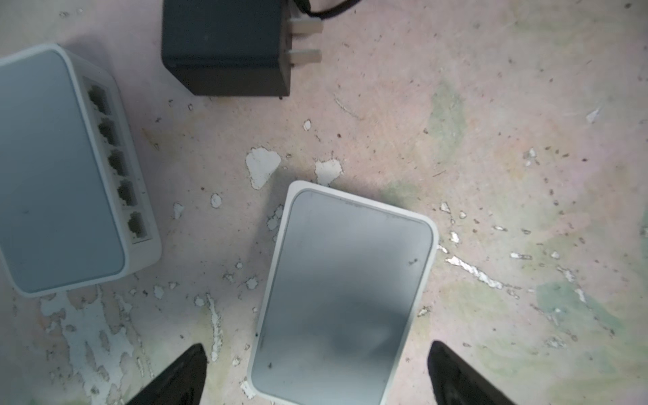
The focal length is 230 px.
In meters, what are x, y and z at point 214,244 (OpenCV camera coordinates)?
(-0.058, 0.013, 0.131)

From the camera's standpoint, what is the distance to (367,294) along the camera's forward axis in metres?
0.10

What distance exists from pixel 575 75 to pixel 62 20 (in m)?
0.26

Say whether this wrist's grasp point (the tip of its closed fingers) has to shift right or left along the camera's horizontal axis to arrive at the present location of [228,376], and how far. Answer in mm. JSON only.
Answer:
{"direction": "left", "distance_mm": 53}

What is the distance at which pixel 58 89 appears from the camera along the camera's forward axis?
103mm

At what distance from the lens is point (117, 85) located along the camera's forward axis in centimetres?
12.3

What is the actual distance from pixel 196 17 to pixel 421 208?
0.425ft

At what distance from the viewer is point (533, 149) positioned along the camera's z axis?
0.369 feet

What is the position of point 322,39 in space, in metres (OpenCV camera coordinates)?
(0.004, -0.085, 0.113)

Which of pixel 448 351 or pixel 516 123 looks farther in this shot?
pixel 516 123

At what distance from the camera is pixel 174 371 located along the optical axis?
0.08 m

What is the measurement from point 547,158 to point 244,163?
0.15 metres

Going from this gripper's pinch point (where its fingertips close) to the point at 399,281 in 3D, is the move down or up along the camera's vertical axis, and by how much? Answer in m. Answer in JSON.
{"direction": "up", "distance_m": 0.026}

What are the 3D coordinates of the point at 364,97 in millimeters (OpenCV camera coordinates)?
(25, -59, 115)

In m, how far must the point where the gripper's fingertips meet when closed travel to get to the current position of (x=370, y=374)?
0.04

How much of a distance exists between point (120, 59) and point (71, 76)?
0.092 ft

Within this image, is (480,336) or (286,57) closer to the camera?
(286,57)

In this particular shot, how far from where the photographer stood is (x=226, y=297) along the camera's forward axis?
13.4 cm

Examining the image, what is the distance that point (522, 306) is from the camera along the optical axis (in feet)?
0.40

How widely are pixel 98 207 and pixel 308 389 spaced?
0.13 meters

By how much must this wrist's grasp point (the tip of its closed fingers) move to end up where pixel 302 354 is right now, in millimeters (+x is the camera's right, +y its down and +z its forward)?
(-5, 9, 16)

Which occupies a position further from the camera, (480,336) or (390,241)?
(480,336)

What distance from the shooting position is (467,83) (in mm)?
111

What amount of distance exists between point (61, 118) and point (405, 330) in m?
0.18

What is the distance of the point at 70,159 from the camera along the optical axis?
0.351ft
